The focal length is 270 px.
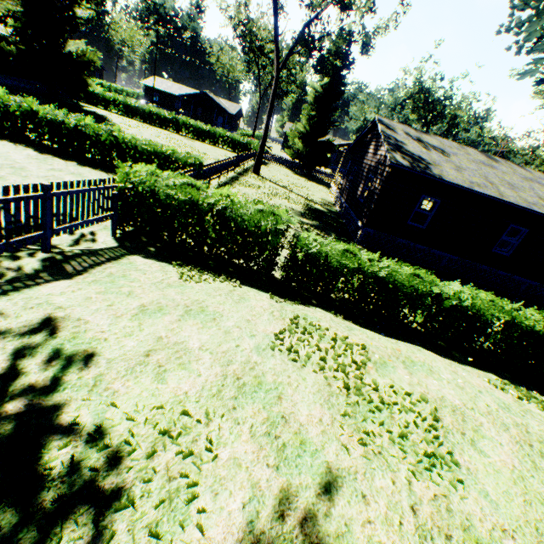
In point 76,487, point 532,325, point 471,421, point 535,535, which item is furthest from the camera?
point 532,325

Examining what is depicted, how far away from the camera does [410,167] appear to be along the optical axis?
12281 millimetres

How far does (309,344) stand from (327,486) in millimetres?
2212

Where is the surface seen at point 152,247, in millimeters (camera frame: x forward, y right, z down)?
(8398, -3687, -748)

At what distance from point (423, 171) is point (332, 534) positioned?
543 inches

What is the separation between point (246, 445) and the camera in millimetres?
2736

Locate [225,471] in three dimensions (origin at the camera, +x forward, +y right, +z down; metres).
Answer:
(2.47, -0.42, 1.81)

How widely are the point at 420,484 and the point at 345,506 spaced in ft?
2.94

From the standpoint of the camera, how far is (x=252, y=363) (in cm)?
385

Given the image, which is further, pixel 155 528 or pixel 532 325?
pixel 532 325

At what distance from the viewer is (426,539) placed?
2.26 meters

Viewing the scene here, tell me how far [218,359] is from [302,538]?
82.4 inches

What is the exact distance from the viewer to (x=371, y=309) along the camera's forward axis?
8070mm

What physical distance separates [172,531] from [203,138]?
41626mm

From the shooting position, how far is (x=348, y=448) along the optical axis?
2.95 meters

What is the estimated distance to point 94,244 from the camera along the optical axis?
25.0 ft

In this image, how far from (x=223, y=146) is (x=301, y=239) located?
114 ft

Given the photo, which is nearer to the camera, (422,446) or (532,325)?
(422,446)

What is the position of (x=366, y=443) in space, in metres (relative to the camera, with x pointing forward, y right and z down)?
(3.02, 1.05, 1.90)

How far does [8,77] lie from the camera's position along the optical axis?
2762 centimetres

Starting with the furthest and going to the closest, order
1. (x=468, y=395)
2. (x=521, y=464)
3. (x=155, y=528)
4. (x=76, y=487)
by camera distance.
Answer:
1. (x=468, y=395)
2. (x=521, y=464)
3. (x=76, y=487)
4. (x=155, y=528)

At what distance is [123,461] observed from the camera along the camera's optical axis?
2.38m

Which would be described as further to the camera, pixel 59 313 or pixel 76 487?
pixel 59 313
